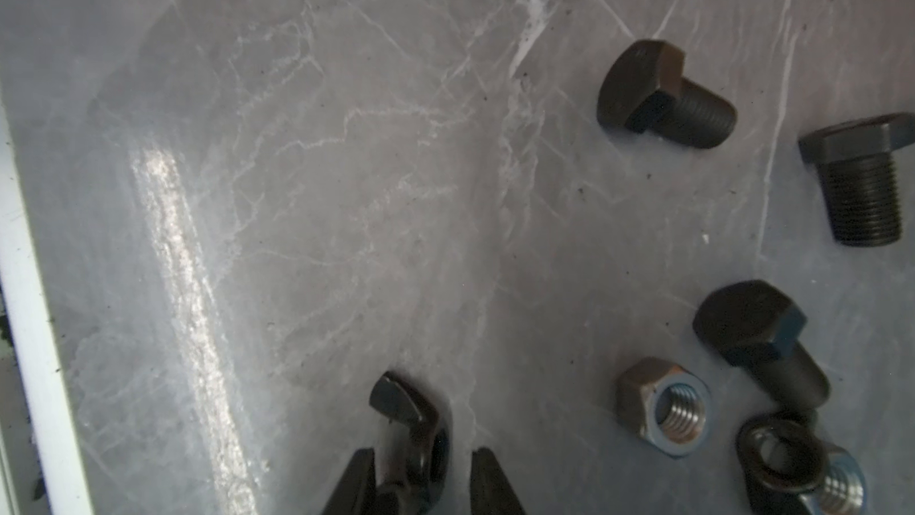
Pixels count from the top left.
Ignoring left-right and up-down, how far ahead of the fingers along the tool axis is the silver nut near <653, 401>?
A) 2 cm
B) 1 cm
A) 2 cm
What side-to-side motion aligns the claw with the silver nut near <653, 401>?
A) 7 cm to the right
B) 7 cm to the left
A) 7 cm to the right
